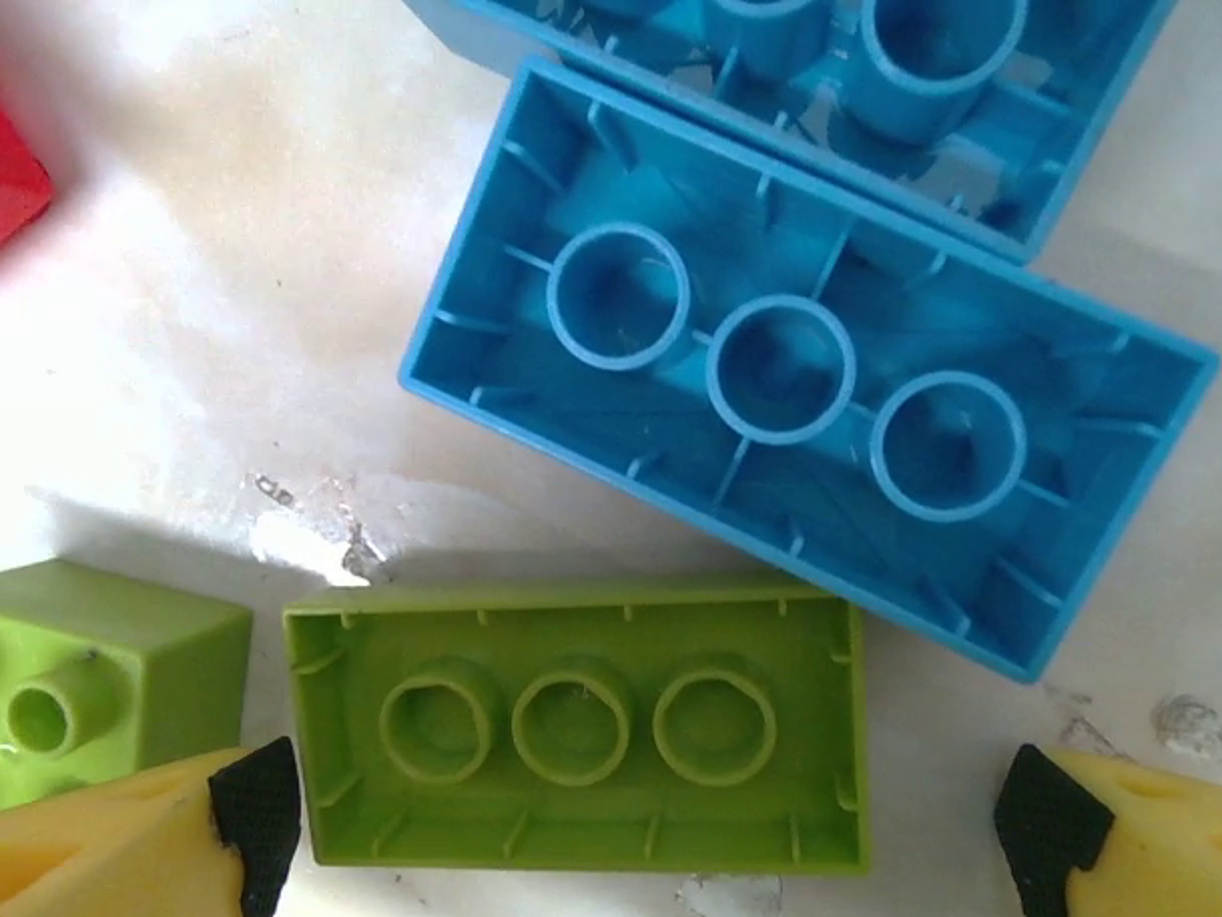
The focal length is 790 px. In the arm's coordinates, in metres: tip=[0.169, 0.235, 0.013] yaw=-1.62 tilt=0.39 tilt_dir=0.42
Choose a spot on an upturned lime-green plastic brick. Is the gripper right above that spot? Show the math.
Upturned lime-green plastic brick: at (582, 727)
Going straight down, the gripper lands at: (648, 787)
Error right in the image ≈ -0.007 m
Error up in the image ≈ 0.007 m
Image right, in the arm's axes = (cos(yaw), sin(yaw)) = (cos(-1.62), sin(-1.62)) = (-0.049, -0.999)
Image up, in the arm's axes = (-sin(yaw), cos(yaw)) = (0.999, -0.049)
Move = error right × image right + error up × image up = -0.007 × (-0.049, -0.999) + 0.007 × (0.999, -0.049) = (0.007, 0.007) m
Goal = tip + move = (0.169, 0.235) + (0.007, 0.007) = (0.176, 0.242) m
Length of the move = √(0.007² + 0.007²) = 0.010 m
Lined up (within 0.02 m)? 0.010 < 0.02, so yes
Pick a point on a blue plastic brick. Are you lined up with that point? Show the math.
Blue plastic brick: at (803, 382)
Going straight down, the gripper lands at: (648, 787)
Error right in the image ≈ 0.018 m
Error up in the image ≈ 0.047 m
Image right, in the arm's axes = (cos(yaw), sin(yaw)) = (cos(-1.62), sin(-1.62)) = (-0.049, -0.999)
Image up, in the arm's axes = (-sin(yaw), cos(yaw)) = (0.999, -0.049)
Move = error right × image right + error up × image up = 0.018 × (-0.049, -0.999) + 0.047 × (0.999, -0.049) = (0.046, -0.020) m
Goal = tip + move = (0.169, 0.235) + (0.046, -0.020) = (0.215, 0.215) m
Length of the move = √(0.046² + (-0.020)²) = 0.050 m
Lined up (within 0.02 m)? 0.050 ≥ 0.02, so no
